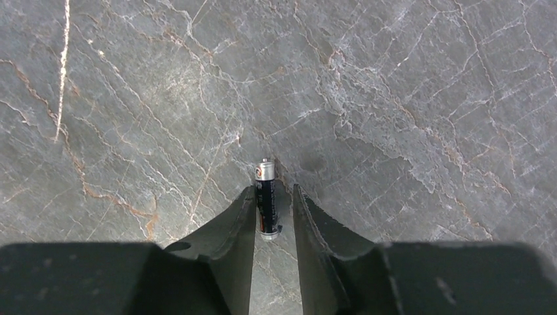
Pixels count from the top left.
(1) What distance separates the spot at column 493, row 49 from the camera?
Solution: Roughly 15.5 centimeters.
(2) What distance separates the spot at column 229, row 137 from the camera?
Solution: Roughly 15.0 centimeters.
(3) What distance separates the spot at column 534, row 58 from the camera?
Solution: Roughly 15.7 centimeters.
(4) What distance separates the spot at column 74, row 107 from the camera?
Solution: Roughly 14.1 centimeters.
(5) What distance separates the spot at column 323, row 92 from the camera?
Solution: Roughly 15.0 centimeters.
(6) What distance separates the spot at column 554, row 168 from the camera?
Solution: Roughly 16.8 centimeters.
